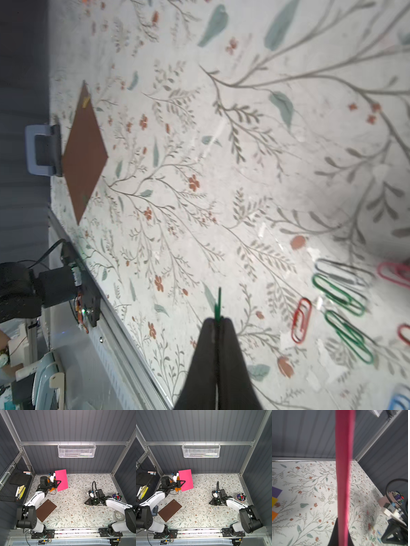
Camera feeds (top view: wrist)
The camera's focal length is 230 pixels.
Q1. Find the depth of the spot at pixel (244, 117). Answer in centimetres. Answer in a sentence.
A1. The depth of the spot at pixel (244, 117) is 15.8 cm.

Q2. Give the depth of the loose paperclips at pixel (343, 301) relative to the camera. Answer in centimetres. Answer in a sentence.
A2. From the lens, the loose paperclips at pixel (343, 301) is about 11.9 cm away.

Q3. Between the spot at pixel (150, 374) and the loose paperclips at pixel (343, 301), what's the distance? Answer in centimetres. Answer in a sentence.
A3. The real-world distance between the spot at pixel (150, 374) and the loose paperclips at pixel (343, 301) is approximately 27.1 cm.

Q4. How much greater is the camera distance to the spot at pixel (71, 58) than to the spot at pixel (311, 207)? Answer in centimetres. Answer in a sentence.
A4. The depth of the spot at pixel (71, 58) exceeds that of the spot at pixel (311, 207) by 29.7 cm.

